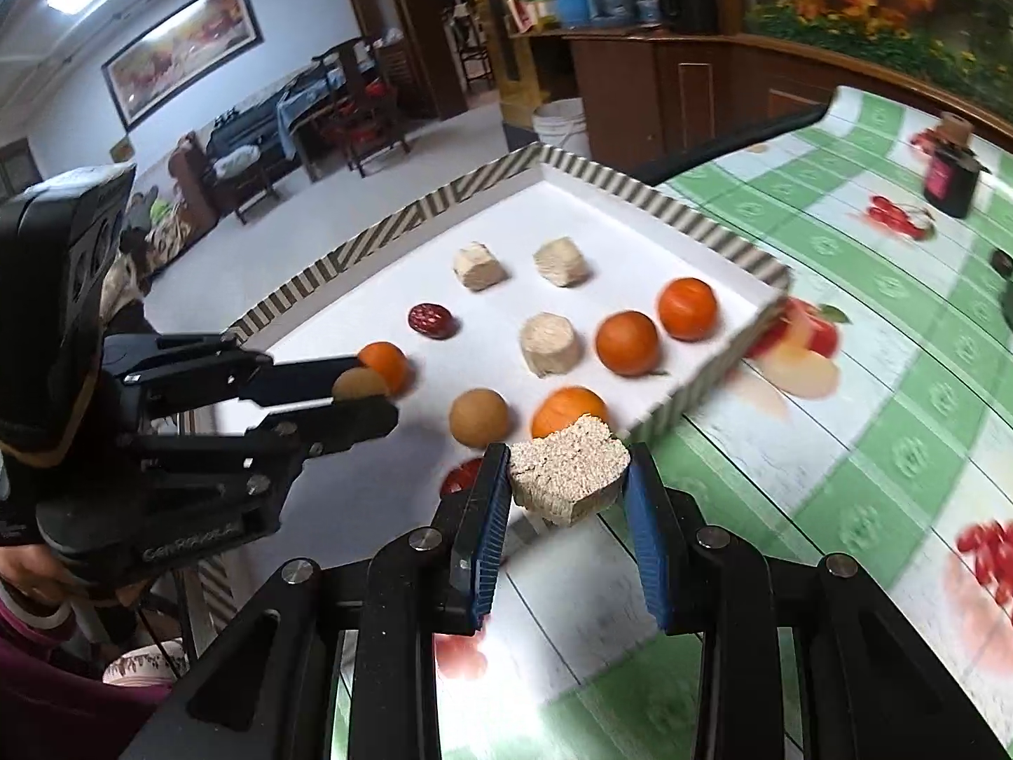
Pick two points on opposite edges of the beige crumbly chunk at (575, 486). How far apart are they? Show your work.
True size ≈ 2.5 cm
Edges: (552, 433), (588, 516)
Size in pixels = √((588 − 552)² + (516 − 433)²) = 90 px
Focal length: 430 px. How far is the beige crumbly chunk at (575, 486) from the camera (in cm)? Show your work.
Distance = focal length × true size ÷ size in pixels = 430 × 2.5 ÷ 90 = 11.9 cm
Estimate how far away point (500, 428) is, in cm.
18.8
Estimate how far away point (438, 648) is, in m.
0.139
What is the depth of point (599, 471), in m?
0.109
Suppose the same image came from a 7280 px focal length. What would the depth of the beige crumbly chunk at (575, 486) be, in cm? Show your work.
Distance = focal length × true size ÷ size in pixels = 7280 × 2.5 ÷ 90 = 202.2 cm
